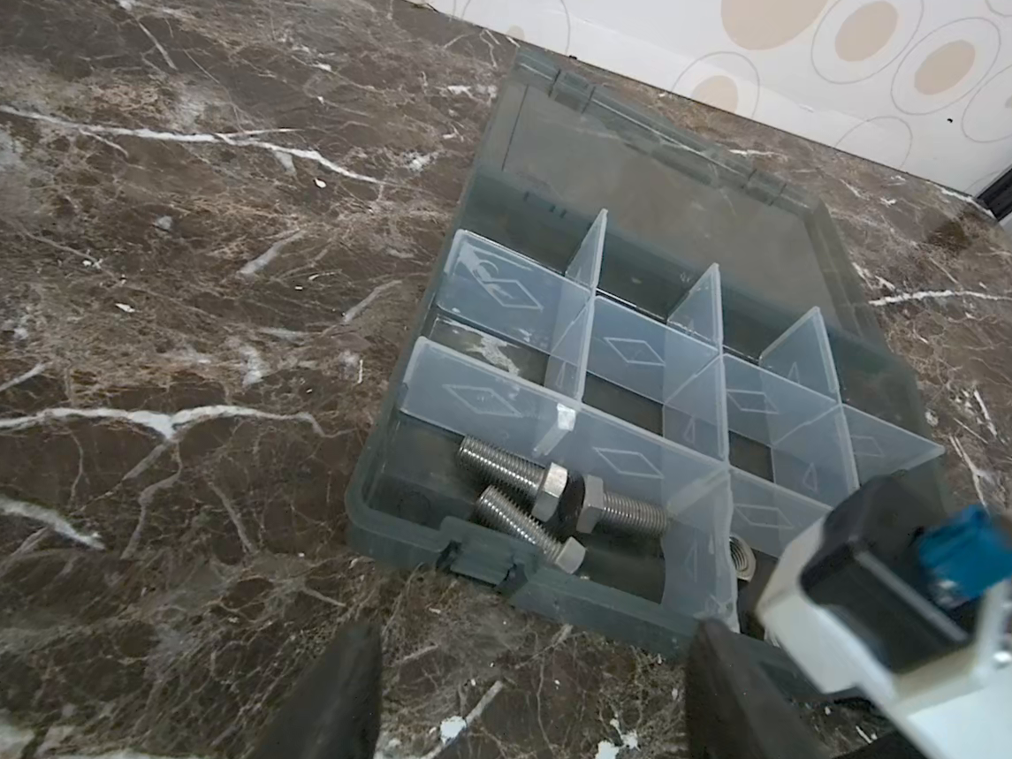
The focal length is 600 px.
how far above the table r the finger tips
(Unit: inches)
6.2 inches.
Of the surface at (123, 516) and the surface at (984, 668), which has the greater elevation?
The surface at (984, 668).
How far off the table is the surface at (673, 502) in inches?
0.9 inches.
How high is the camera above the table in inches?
10.0 inches.
